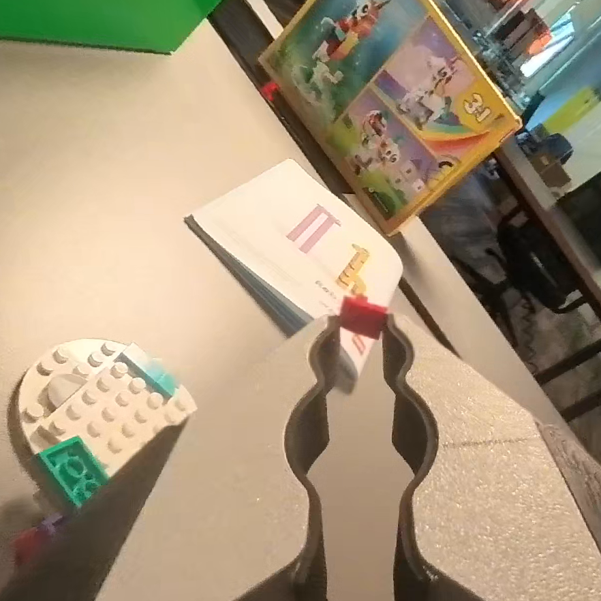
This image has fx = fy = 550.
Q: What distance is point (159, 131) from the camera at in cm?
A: 33.6
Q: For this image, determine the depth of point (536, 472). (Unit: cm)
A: 7.9
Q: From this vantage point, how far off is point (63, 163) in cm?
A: 26.2
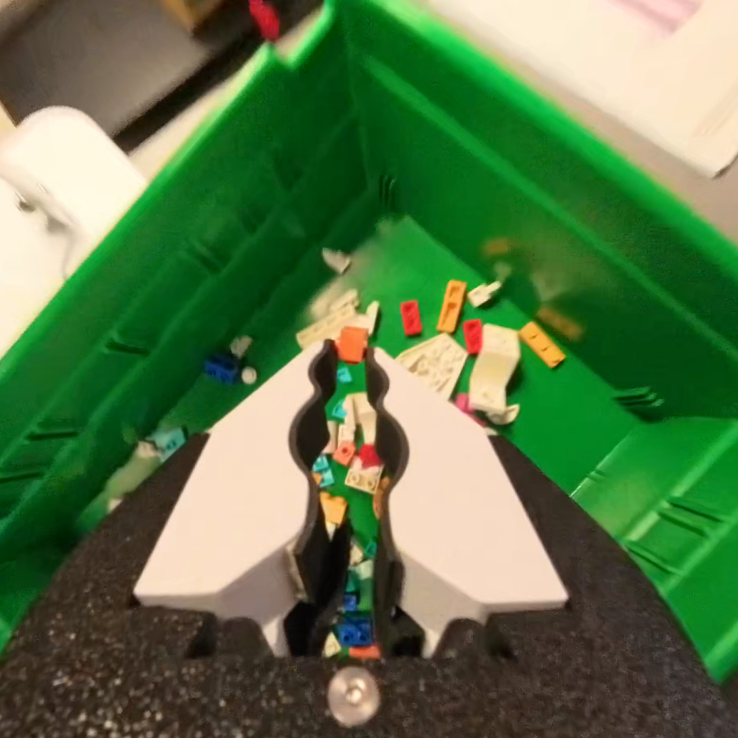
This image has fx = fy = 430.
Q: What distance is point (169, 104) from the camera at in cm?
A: 24.9
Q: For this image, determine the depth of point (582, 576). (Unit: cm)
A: 6.7
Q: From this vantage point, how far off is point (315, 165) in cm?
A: 18.7
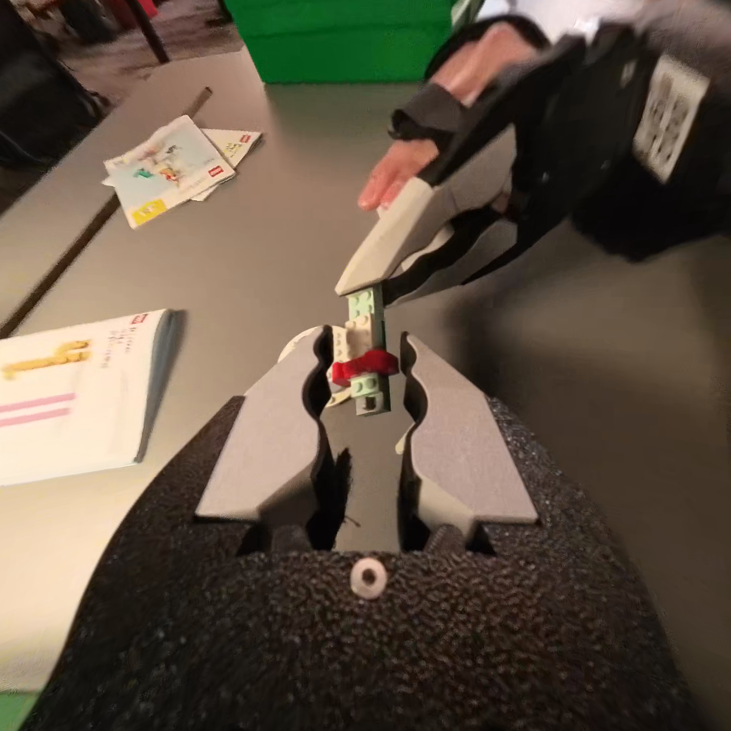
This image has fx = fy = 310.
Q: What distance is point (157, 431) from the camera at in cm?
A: 21.0
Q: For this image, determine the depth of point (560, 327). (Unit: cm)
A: 20.0
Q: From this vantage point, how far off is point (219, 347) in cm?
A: 23.6
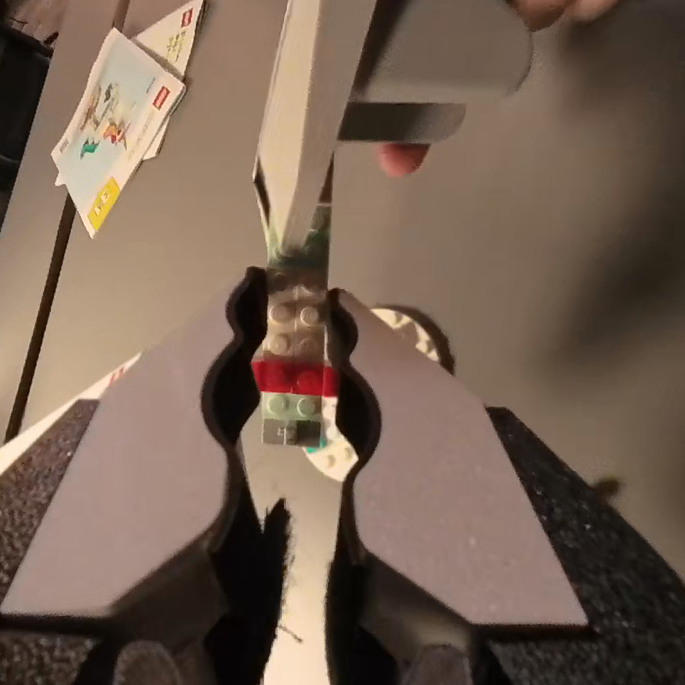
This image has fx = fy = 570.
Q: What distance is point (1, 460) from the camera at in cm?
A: 35.9
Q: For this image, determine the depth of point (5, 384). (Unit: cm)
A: 42.5
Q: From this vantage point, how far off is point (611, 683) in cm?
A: 6.1
